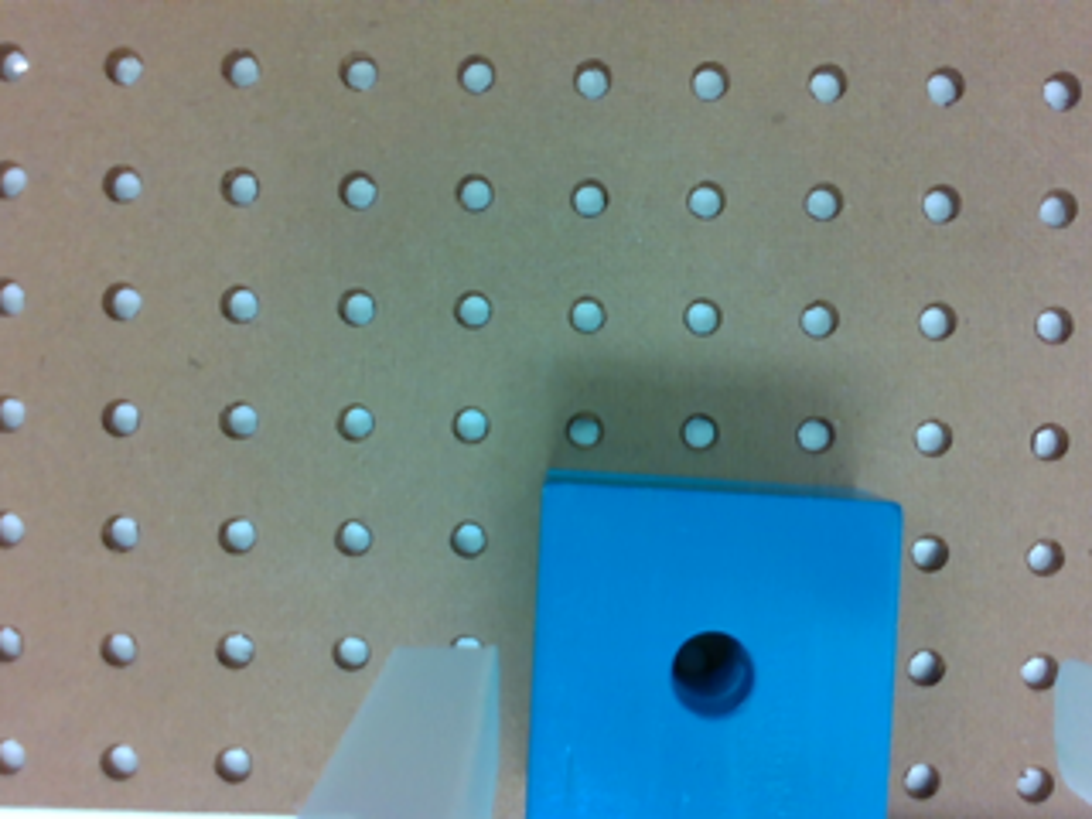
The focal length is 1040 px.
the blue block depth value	22.4 cm.
